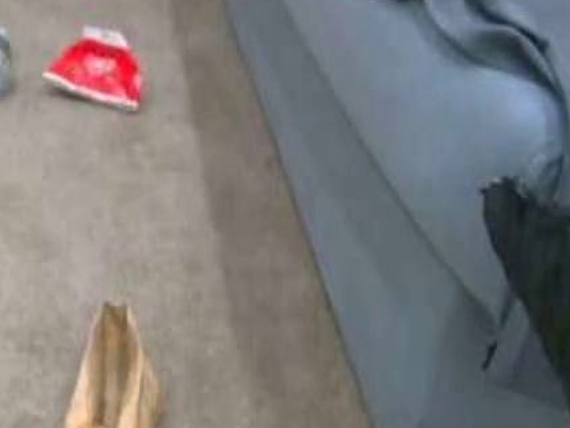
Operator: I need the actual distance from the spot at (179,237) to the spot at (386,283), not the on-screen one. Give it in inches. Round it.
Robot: 12 inches
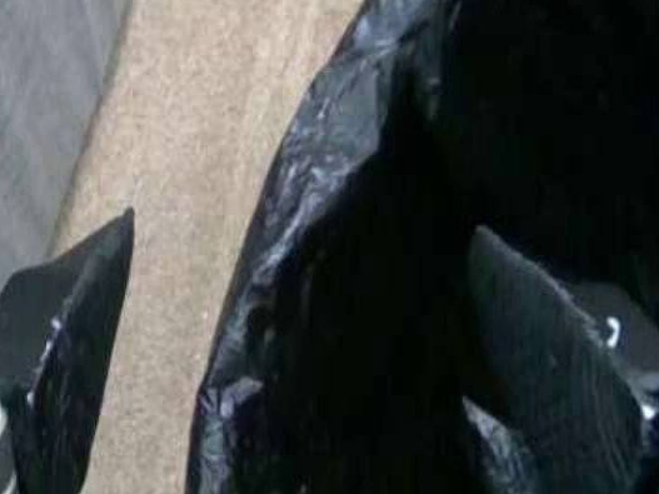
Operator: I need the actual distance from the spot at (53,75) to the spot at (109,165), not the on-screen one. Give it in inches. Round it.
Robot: 3 inches
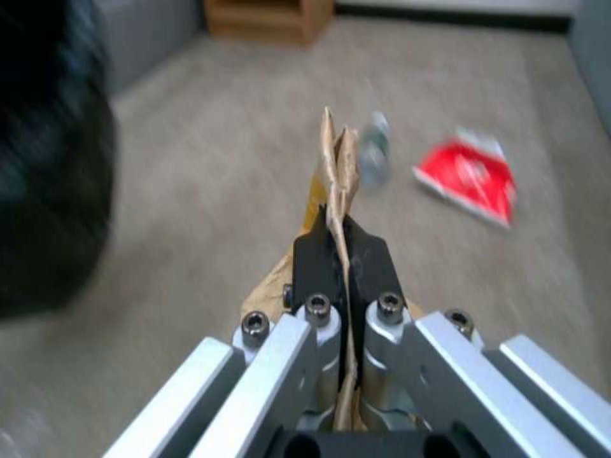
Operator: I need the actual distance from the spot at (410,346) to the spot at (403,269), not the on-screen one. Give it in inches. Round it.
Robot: 17 inches
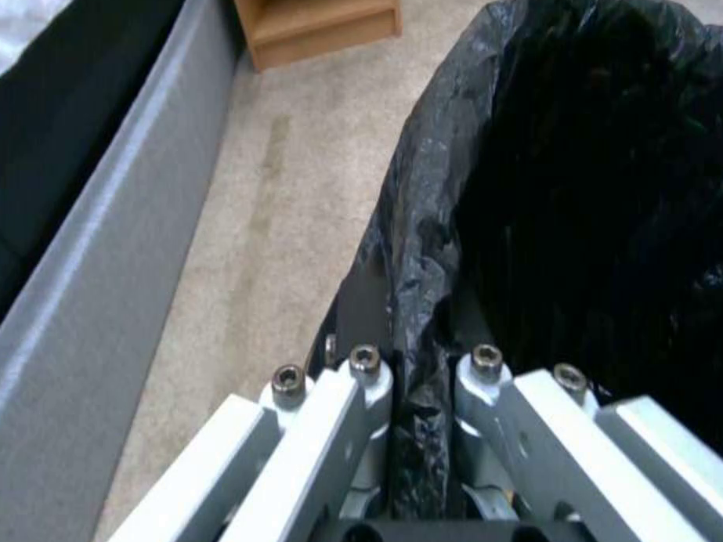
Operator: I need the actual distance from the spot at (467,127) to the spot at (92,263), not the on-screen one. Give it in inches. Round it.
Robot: 21 inches
